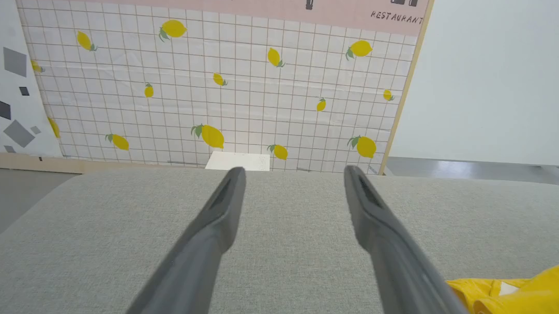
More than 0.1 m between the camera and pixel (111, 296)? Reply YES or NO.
YES.
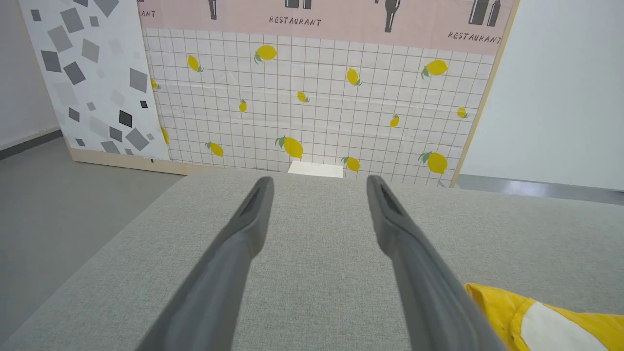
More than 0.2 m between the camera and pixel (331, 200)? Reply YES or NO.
YES.
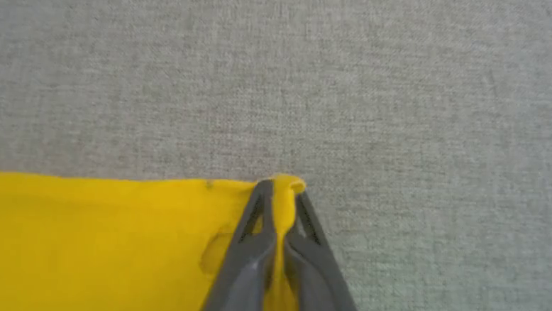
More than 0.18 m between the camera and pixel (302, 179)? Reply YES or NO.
NO.
